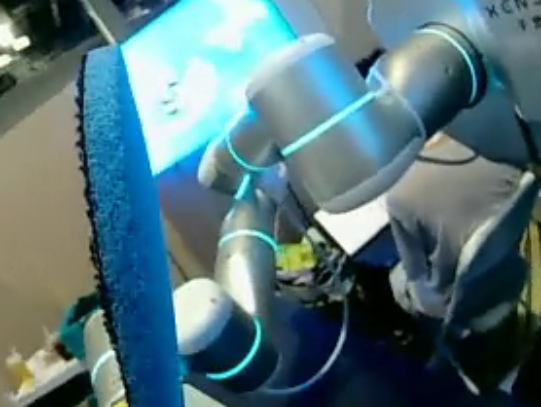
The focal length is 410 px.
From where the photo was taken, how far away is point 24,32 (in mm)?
5401

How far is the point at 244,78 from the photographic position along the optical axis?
6.096ft

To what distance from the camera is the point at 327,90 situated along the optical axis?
39.5 centimetres

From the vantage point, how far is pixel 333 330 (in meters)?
0.901

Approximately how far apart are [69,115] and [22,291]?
115.0 centimetres

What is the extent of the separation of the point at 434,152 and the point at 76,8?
6827mm

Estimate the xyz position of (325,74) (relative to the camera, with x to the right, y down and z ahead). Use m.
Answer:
(0.059, -0.126, 0.394)

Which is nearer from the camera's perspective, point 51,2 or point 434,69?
point 434,69

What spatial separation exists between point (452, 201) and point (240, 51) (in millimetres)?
1243

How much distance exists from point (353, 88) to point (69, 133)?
7.010 feet

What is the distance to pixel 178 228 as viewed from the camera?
2297mm

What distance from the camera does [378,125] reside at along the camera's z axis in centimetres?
40.6

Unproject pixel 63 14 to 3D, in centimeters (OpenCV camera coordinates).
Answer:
(-327.7, -327.2, 576.3)

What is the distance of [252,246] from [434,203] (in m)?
0.566

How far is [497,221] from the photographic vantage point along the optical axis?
906 mm

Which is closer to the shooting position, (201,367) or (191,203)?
(201,367)

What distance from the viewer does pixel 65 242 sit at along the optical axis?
7.270ft

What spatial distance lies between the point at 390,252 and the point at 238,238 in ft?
3.321

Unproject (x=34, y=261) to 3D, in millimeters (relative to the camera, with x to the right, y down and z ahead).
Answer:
(-1426, 351, 2191)

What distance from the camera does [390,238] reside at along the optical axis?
1555 mm

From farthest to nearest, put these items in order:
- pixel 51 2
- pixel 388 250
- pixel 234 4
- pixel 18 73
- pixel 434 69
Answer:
pixel 18 73
pixel 51 2
pixel 234 4
pixel 388 250
pixel 434 69

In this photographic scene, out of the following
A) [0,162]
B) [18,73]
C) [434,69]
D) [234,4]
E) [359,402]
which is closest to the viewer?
[434,69]

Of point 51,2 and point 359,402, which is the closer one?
point 359,402
